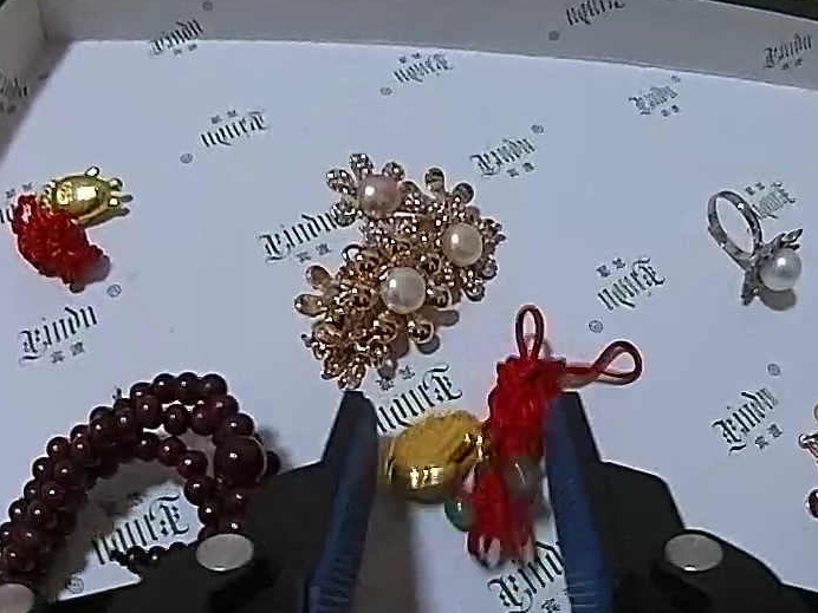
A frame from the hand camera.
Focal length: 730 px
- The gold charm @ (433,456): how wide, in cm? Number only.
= 1.9
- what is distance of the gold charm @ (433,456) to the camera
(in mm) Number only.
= 125
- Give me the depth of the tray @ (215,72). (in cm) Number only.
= 20.0
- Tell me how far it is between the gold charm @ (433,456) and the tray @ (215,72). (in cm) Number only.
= 13.2
